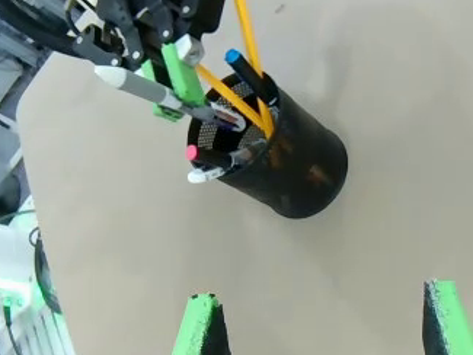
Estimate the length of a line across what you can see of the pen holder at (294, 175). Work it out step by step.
True size: about 7.3 cm
Edge pixels: (239, 189), (304, 109)
Size in pixels = sqrt((304 - 239)^2 + (189 - 109)^2) = 103 px
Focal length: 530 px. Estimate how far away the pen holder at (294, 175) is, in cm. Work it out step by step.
Distance from the camera = focal length * true size / size in pixels = 530 * 7.3 / 103 = 37.6 cm
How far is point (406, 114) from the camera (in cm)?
40.2
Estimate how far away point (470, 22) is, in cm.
39.8
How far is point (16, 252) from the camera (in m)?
0.79
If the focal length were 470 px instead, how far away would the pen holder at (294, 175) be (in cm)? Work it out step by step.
Distance from the camera = focal length * true size / size in pixels = 470 * 7.3 / 103 = 33.3 cm
